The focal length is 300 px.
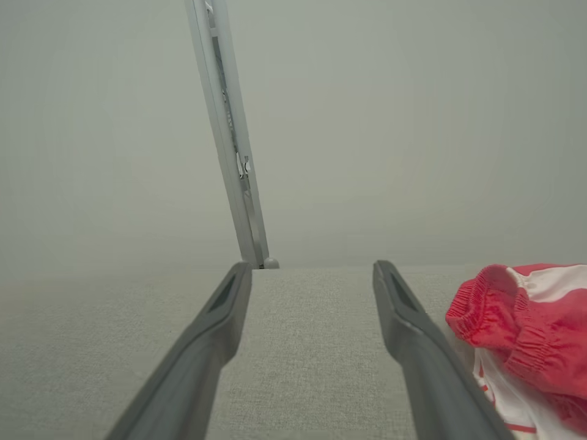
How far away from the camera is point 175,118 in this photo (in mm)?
707

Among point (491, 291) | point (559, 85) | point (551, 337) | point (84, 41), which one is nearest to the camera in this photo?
point (551, 337)

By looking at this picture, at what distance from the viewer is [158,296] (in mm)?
417

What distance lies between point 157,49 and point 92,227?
49.8cm

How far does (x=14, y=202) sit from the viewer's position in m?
0.866

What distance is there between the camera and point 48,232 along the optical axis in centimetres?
88.1

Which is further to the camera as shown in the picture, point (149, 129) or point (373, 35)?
point (149, 129)

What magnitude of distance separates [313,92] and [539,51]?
423 millimetres

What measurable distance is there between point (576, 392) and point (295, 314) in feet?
0.823

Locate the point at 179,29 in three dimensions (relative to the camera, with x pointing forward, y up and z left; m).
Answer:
(0.649, 0.389, 0.233)

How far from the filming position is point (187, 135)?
71.5 centimetres

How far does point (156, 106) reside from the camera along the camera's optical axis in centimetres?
70.7

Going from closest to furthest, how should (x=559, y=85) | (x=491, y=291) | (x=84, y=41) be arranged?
1. (x=491, y=291)
2. (x=559, y=85)
3. (x=84, y=41)

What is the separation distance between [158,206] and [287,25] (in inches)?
20.12

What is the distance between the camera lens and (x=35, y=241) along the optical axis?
90.3cm

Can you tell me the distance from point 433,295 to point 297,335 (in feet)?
0.520

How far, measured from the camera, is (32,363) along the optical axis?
31.0cm

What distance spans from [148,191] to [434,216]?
2.276 ft

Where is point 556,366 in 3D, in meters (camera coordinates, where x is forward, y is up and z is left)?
(0.174, -0.094, -0.170)

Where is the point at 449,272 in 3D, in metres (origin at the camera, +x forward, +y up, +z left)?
(0.371, -0.068, -0.200)

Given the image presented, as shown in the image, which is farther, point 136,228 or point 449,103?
point 136,228

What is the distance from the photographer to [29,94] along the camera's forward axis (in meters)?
0.746

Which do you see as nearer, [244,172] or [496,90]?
[496,90]
